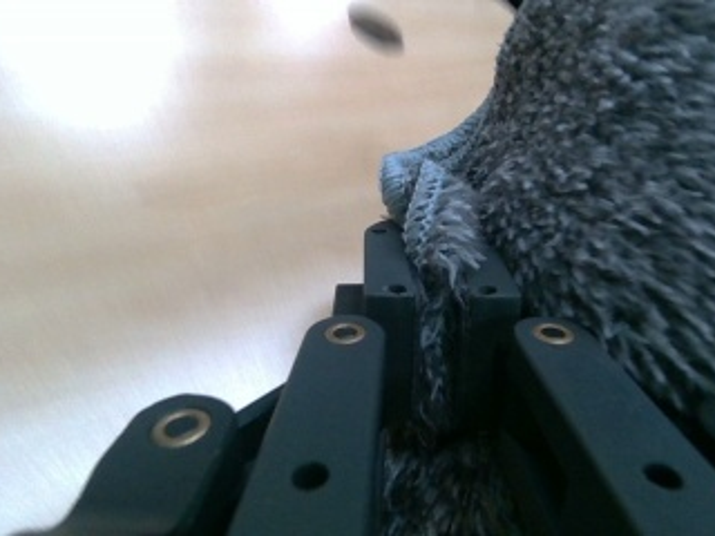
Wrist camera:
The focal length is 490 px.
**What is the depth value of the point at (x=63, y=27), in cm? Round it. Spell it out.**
Twenty-six centimetres

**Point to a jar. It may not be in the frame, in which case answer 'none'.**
none

